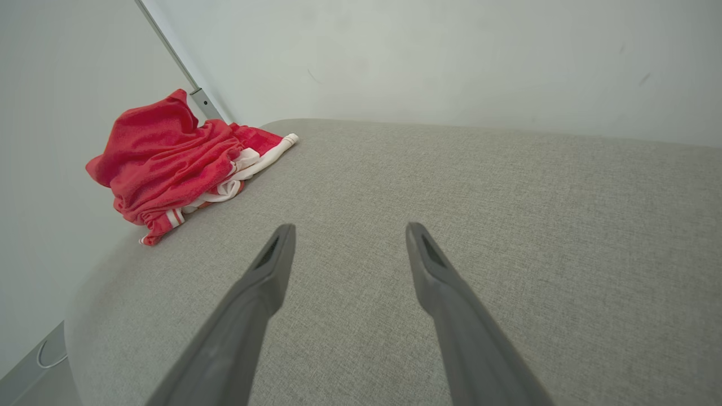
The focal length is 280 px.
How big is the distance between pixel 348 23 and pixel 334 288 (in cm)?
46.1

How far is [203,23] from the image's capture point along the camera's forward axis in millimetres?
698

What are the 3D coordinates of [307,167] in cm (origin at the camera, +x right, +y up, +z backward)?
(-6.6, 4.4, -35.3)

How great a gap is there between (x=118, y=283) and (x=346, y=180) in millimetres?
306

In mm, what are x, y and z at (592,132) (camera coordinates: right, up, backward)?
(327, 98, -376)

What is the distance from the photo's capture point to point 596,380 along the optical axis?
128mm

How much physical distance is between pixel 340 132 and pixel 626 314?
363mm

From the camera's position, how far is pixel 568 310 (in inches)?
6.03

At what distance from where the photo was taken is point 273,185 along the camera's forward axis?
345 mm

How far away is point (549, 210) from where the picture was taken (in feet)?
0.67

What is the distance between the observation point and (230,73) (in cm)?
78.0

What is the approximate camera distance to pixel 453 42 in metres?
0.40

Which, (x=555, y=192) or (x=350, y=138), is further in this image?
(x=350, y=138)

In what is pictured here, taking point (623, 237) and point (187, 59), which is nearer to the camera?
point (623, 237)

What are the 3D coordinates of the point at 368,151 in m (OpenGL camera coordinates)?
(0.010, 0.062, -0.341)

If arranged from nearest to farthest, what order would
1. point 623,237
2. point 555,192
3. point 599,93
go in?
point 623,237 < point 555,192 < point 599,93

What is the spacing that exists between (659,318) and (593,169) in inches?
5.20

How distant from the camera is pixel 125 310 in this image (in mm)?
287

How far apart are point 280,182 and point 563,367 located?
1.019 ft

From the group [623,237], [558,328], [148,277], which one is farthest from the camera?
[148,277]

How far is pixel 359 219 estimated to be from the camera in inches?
9.93

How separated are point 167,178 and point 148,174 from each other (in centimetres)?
2.0

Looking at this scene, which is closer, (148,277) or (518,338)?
(518,338)
